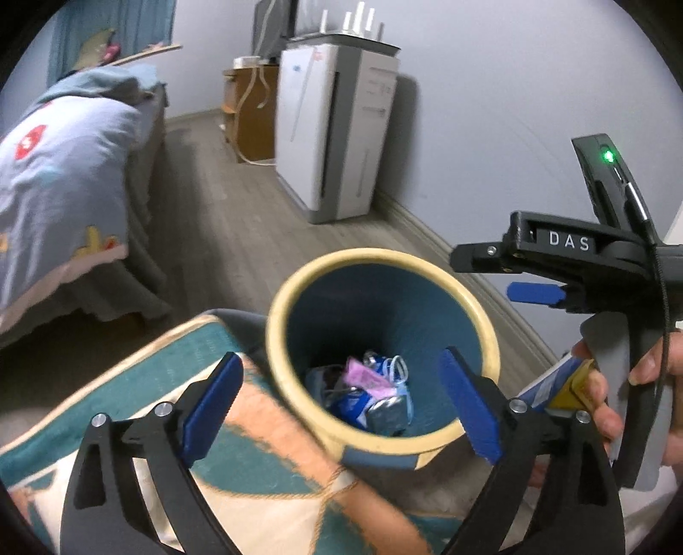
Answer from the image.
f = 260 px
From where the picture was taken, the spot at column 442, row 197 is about 693 mm away.
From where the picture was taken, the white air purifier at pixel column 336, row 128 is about 629 mm away.
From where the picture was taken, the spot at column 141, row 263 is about 401 mm away.
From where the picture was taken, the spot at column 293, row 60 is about 595 mm away.
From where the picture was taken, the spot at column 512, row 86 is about 372 mm away.
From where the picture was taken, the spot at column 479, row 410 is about 72 mm away.
